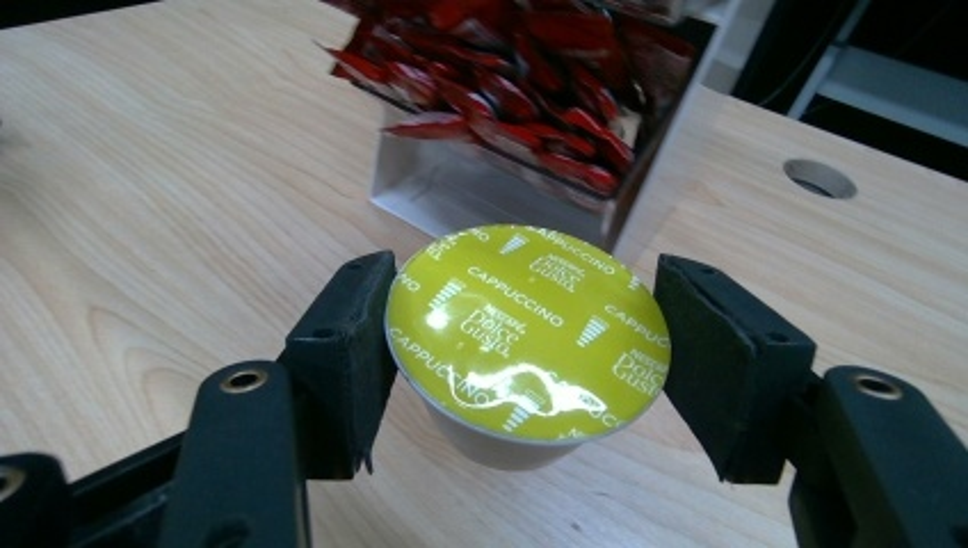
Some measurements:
i need the depth for the yellow-green patterned foil lid
A rough figure will do.

3 inches

I'm curious how wide the yellow-green patterned foil lid is. A rough figure will do.

2 inches

